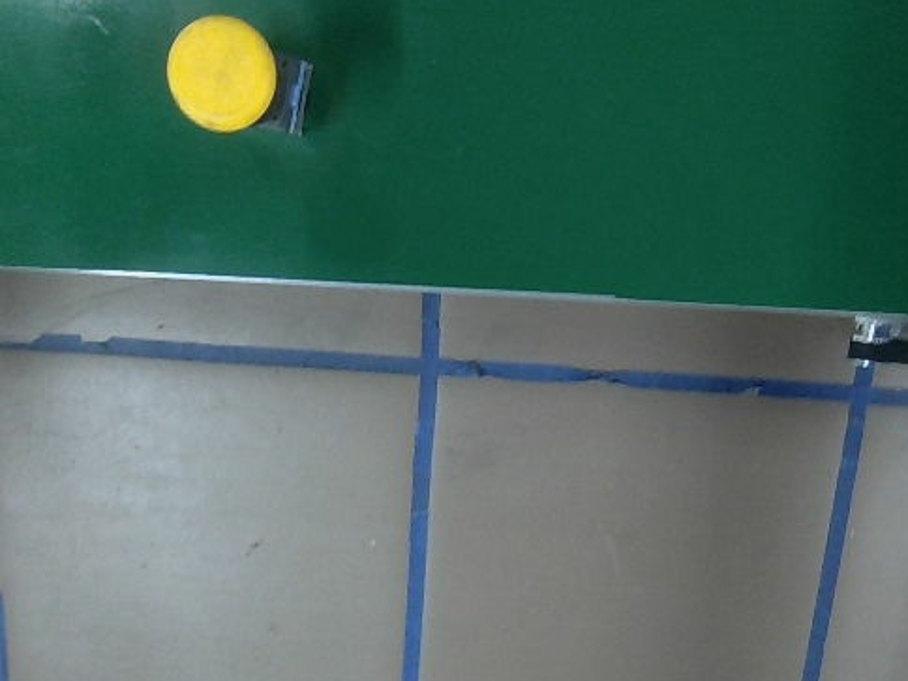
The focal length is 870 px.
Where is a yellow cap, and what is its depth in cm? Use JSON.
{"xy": [224, 72], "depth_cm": 33.4}
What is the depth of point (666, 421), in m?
0.485
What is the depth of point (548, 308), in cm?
47.1
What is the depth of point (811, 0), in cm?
36.9
